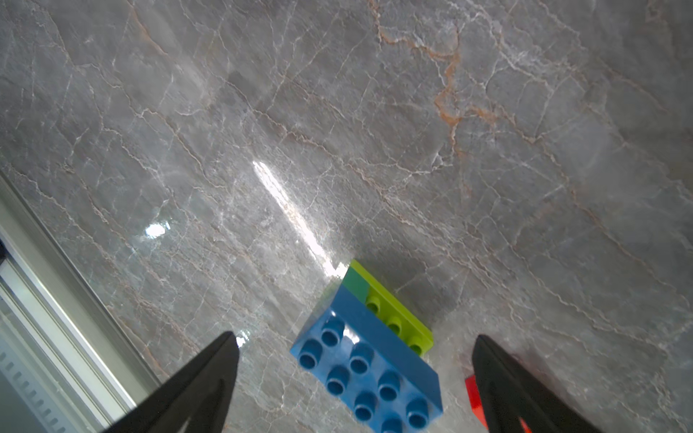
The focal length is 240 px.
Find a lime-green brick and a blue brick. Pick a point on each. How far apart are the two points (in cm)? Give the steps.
Lime-green brick: pixel (381, 302), depth ≈ 13.9 cm
Blue brick: pixel (369, 370), depth ≈ 10.2 cm
Offset across the image ≈ 1.6 cm
Depth offset = 13.9 - 10.2 = 3.7 cm
Straight-line distance = sqrt(offset across the image^2 + depth offset^2) = sqrt(1.6^2 + 3.7^2) = 4.0 cm
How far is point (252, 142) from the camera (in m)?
0.146
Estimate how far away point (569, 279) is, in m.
0.127
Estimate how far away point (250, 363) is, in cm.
18.0
